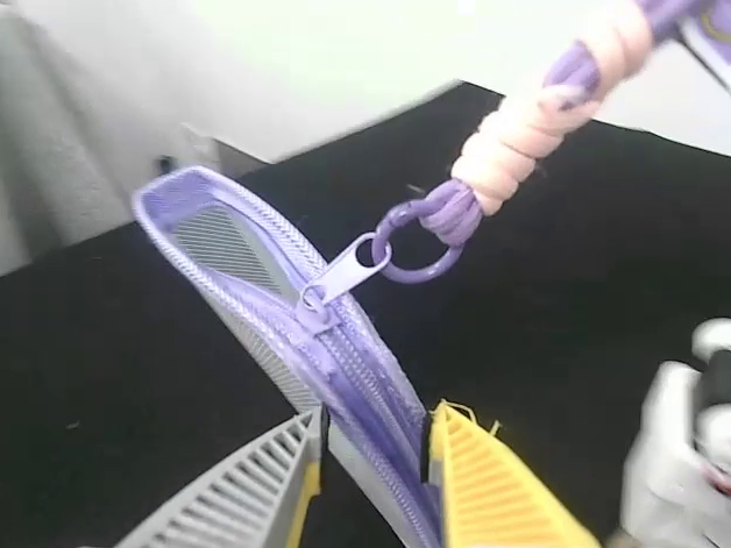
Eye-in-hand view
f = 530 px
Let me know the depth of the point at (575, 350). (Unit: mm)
392 mm
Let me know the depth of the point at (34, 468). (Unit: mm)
336 mm
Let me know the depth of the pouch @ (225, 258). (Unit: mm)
172 mm
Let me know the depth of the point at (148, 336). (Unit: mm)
416 mm
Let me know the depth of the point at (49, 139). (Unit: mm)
669 mm
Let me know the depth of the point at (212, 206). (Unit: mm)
174 mm
